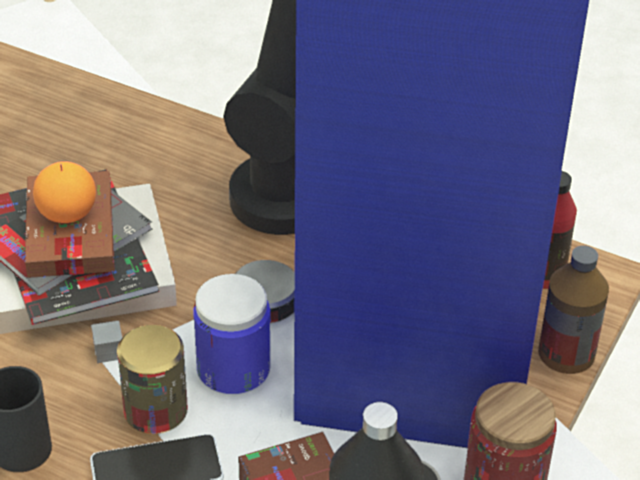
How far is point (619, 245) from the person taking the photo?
9.693 ft

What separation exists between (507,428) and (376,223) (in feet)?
0.824

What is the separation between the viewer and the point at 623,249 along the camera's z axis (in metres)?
2.946

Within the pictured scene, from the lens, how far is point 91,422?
1.743 m

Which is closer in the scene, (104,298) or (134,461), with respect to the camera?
(134,461)

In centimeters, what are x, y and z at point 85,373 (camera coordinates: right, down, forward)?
(-27.8, 15.8, 179.9)

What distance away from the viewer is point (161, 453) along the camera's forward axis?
5.578ft

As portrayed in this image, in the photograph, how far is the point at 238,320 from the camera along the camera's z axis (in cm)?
169.7

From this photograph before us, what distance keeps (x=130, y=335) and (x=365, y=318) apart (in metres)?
0.274

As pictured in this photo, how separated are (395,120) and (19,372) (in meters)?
0.538

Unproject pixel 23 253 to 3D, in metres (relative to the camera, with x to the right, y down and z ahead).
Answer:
(-0.363, 0.017, 1.855)

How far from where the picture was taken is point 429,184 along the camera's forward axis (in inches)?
57.82

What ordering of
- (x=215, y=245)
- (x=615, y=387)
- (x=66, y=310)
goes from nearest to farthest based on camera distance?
(x=66, y=310)
(x=215, y=245)
(x=615, y=387)

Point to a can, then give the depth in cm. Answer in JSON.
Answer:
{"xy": [153, 378], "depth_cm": 166.3}

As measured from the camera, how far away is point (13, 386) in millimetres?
1686

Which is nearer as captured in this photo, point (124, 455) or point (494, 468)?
point (494, 468)

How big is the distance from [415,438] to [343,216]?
33.8 cm

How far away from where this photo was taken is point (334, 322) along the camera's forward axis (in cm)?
162.1

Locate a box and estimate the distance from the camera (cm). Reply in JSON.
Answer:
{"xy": [71, 239], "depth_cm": 183.5}
